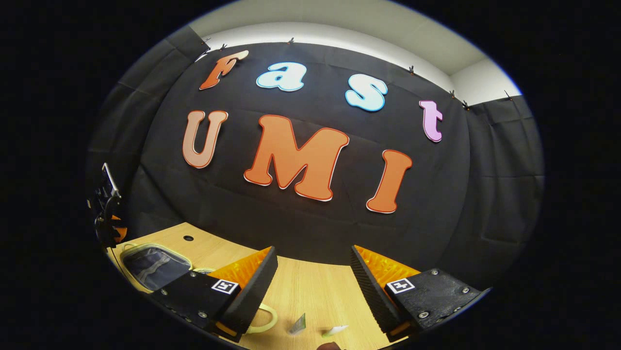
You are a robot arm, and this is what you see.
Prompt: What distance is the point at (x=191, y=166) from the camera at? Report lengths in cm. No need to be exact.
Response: 55 cm

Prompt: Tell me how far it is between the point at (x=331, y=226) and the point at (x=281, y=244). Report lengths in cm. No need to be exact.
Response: 24 cm

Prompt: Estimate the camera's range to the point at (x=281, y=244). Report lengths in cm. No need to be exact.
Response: 62 cm

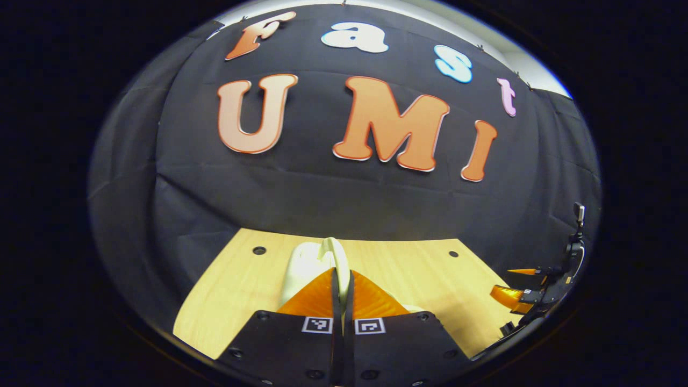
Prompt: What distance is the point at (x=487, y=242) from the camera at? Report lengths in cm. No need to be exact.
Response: 77 cm

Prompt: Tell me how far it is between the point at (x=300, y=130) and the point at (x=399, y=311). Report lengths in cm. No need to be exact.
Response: 57 cm

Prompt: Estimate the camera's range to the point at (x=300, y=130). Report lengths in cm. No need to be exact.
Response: 51 cm

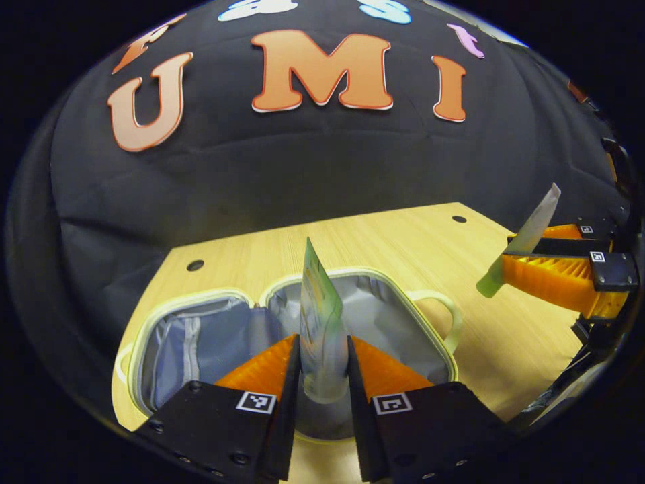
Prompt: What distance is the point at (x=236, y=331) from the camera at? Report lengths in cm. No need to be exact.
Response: 30 cm

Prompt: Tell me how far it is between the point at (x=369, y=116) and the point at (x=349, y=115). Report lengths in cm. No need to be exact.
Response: 6 cm

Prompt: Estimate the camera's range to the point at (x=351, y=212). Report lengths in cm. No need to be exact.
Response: 70 cm

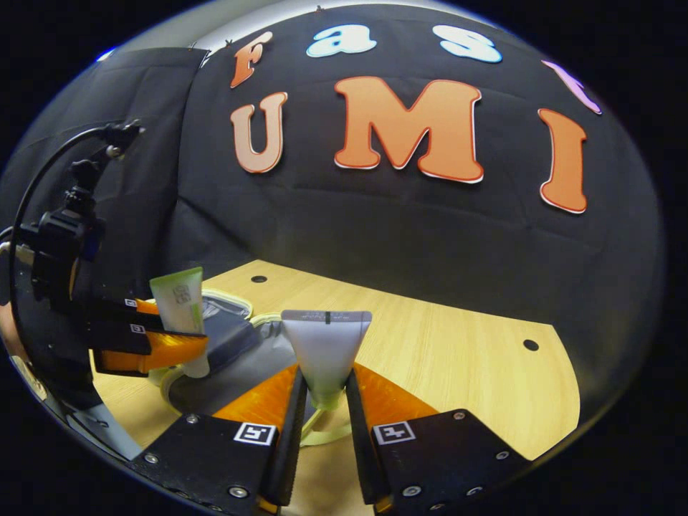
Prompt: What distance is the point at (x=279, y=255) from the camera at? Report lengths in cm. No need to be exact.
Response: 75 cm

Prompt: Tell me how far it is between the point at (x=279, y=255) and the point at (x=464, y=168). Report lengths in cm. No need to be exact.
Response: 62 cm

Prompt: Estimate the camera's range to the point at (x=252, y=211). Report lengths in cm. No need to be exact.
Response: 72 cm

